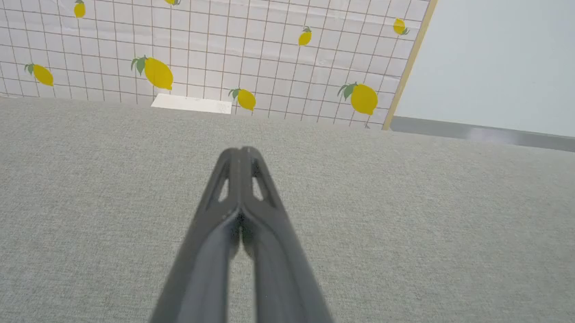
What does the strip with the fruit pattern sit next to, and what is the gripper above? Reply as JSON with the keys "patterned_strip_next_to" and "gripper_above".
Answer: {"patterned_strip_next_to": "grey speckled surface", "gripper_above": "grey speckled surface"}
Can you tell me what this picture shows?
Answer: A closed grey gripper points out over a bare, speckled grey surface, with a white grid-patterned panel decorated with yellow lemons behind it and a plain pale area to the right.
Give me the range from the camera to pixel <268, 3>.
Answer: 802 mm.
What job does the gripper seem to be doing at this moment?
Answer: No clear task; it's closed and holding nothing
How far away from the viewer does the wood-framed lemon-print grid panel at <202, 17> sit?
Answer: 799 mm.
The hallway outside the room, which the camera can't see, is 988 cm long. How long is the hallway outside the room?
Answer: 988 cm
